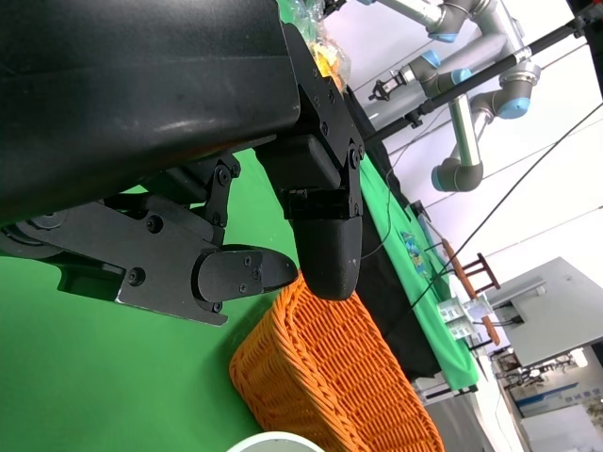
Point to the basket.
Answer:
[330, 376]

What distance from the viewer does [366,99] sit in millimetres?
1370

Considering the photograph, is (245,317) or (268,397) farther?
(245,317)

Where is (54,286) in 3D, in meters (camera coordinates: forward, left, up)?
(0.222, 0.153, -0.036)

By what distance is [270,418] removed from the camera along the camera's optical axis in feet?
0.964

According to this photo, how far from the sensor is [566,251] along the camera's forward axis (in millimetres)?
1762

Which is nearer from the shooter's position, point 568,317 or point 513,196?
point 568,317

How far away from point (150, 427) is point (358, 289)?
28.72 inches

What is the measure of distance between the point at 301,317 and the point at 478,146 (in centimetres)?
116.6

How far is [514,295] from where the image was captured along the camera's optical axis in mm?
1356

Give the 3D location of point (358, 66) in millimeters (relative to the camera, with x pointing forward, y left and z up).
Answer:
(1607, -223, 700)

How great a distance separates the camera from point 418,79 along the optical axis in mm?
1288

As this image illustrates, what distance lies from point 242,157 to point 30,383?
0.389 metres

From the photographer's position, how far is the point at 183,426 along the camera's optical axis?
0.250 meters

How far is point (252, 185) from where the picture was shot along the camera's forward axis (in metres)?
0.522

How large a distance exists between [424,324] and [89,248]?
93.5 centimetres

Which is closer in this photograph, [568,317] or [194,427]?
[194,427]

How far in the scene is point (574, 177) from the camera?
1.658m
